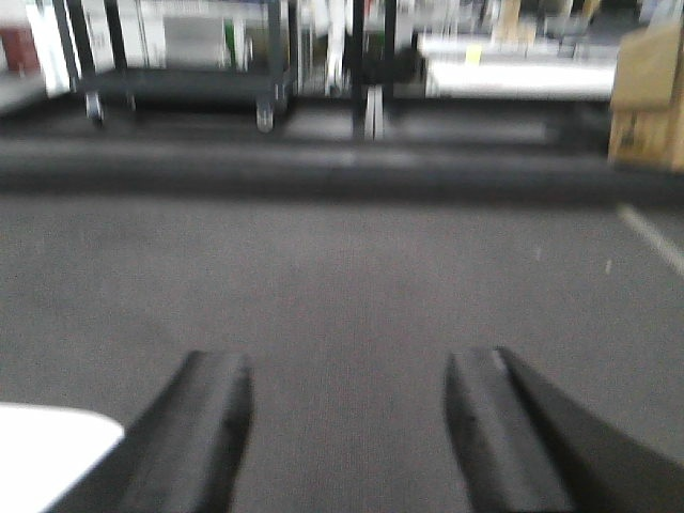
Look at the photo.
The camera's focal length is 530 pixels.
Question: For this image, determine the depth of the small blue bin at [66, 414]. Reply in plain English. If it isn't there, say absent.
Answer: absent

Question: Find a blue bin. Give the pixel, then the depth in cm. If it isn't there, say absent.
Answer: absent

Question: Where in the image can you see the cardboard box? If it isn't there, say absent.
Answer: [647, 96]

Question: Point [89, 398] or point [207, 404], farther from camera? Reply in plain English.
Answer: Point [89, 398] is the farther one.

Question: For this image, determine the depth of point [162, 237]. Reply in plain English.
Answer: Looks like 84.4 centimeters.

